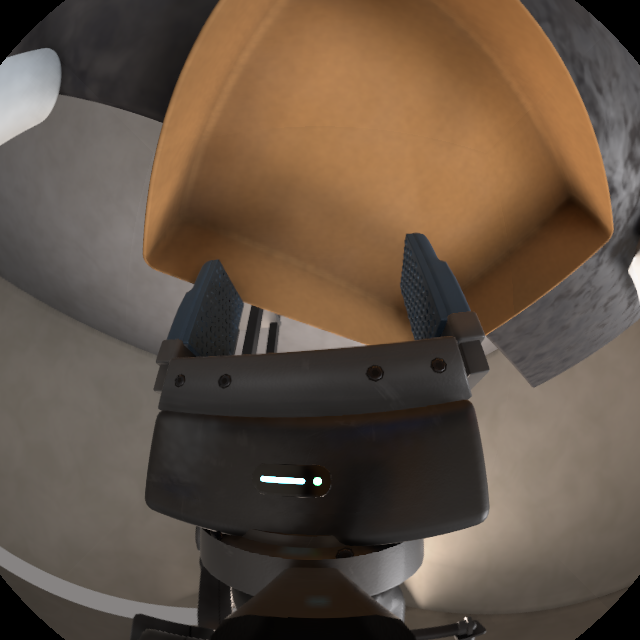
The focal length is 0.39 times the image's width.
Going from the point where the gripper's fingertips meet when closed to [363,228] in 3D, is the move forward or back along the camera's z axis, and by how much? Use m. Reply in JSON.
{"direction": "forward", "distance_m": 0.041}

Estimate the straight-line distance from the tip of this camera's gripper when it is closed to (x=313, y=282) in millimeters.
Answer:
65

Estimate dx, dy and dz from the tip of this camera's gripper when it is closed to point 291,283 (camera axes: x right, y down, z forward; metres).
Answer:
(-0.018, -0.001, 0.050)

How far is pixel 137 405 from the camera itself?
158.0cm

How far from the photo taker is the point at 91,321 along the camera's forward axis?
1.488 m

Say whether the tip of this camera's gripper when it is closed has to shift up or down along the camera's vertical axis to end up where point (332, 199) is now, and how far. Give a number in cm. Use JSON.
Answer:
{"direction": "up", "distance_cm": 5.5}

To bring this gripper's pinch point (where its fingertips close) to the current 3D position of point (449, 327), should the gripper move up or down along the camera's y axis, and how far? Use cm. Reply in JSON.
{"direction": "down", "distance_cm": 2.8}

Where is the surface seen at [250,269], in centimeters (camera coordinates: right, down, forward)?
(-4.8, -3.5, 16.4)

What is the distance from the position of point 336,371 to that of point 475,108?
170 millimetres

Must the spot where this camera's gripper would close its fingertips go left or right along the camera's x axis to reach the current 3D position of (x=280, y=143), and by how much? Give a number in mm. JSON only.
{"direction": "left", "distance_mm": 20}

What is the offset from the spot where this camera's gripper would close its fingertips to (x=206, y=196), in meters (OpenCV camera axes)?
(-0.075, -0.060, 0.015)

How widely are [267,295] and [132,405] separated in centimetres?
218.7

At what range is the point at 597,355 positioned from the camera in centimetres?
100.8

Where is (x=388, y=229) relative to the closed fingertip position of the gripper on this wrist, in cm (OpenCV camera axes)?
(5.4, -4.1, 4.1)

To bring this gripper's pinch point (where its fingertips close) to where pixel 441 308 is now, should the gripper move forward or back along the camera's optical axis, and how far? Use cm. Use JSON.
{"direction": "back", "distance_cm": 4.9}

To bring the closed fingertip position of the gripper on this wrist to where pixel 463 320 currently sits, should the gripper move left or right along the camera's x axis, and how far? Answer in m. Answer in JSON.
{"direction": "right", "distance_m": 0.051}

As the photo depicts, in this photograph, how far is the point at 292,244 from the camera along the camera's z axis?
18.1cm

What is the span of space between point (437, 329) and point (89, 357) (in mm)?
2468

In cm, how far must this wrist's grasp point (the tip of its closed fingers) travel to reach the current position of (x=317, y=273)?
7.4

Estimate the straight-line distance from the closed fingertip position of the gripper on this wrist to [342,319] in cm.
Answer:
6.8
